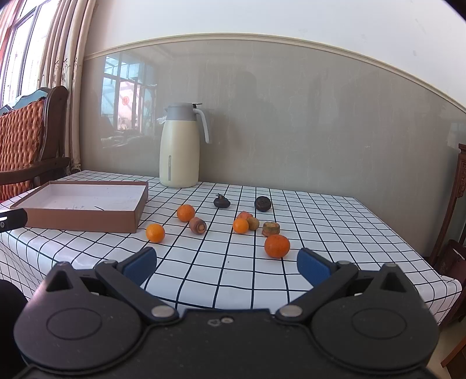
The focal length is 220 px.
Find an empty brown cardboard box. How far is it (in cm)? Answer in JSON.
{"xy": [84, 217], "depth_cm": 35.7}
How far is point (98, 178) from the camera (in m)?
0.74
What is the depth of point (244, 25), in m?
0.63
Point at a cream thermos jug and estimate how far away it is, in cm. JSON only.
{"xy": [179, 145], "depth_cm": 65.1}
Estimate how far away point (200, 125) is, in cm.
73.2
